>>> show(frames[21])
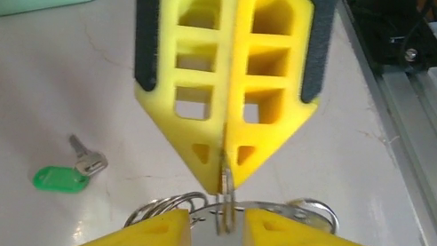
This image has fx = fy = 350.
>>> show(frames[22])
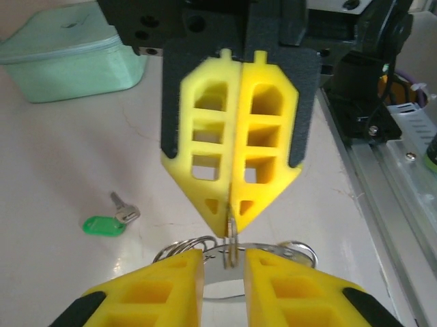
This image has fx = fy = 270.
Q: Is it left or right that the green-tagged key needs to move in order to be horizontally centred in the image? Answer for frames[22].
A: Right
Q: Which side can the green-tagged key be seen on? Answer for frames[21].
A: Left
